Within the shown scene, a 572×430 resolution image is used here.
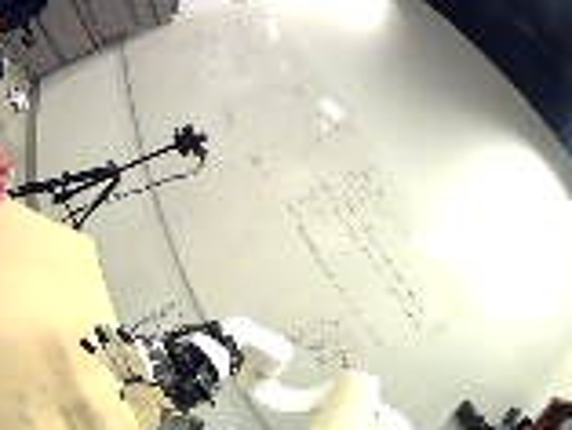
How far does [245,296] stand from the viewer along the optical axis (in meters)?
1.290

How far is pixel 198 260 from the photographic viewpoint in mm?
1334

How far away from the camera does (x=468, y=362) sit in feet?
3.878

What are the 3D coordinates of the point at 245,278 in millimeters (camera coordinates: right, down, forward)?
(-187, 301, 1314)

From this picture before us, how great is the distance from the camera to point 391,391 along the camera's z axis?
1178 millimetres

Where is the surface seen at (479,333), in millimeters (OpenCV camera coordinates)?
(966, 676, 1216)

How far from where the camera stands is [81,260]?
0.805 m

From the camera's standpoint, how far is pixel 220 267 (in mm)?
1325

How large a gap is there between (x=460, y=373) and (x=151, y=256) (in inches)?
64.61

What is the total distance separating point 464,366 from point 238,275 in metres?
1.217

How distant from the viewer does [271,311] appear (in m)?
1.275

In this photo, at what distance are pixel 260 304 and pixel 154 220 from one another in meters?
0.669

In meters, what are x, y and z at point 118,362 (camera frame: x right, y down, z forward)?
(-0.225, 0.210, 0.329)

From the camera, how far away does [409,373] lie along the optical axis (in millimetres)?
1188

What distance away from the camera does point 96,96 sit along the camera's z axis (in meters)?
1.598
